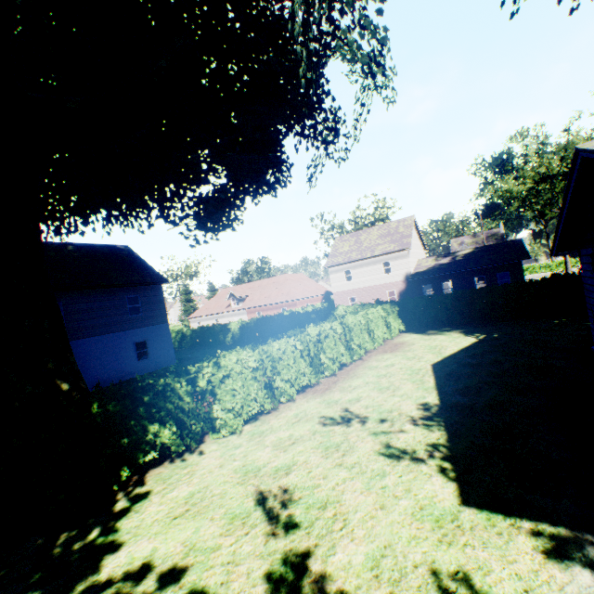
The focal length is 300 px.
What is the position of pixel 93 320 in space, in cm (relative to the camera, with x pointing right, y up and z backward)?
(-1393, -162, -2031)

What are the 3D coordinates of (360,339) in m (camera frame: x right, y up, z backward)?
(3.26, -2.17, -15.23)

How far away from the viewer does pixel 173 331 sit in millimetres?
36375

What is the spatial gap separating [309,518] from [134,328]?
21.5 meters

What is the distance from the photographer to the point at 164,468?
7.60 meters

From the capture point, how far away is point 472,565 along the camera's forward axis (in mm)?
3727

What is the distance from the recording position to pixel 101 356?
20391 millimetres

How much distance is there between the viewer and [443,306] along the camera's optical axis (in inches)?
766

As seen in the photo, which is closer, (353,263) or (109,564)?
(109,564)

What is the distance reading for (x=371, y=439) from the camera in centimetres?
719

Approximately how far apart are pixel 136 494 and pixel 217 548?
10.0ft

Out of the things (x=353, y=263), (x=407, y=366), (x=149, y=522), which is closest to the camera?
(x=149, y=522)

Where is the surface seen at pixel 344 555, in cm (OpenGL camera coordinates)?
(67, -365, -419)

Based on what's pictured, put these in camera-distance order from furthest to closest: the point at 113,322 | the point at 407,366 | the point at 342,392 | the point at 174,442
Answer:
the point at 113,322 → the point at 407,366 → the point at 342,392 → the point at 174,442

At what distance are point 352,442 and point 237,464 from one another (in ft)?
9.28

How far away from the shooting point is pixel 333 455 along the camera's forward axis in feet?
22.3

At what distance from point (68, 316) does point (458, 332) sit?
79.8 ft

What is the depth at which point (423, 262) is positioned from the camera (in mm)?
36062

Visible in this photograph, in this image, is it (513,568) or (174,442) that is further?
(174,442)

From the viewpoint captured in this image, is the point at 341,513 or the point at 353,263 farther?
the point at 353,263

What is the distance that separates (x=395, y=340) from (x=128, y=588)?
1665cm

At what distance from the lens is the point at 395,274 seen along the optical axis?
114 feet

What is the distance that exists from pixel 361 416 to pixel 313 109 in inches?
604
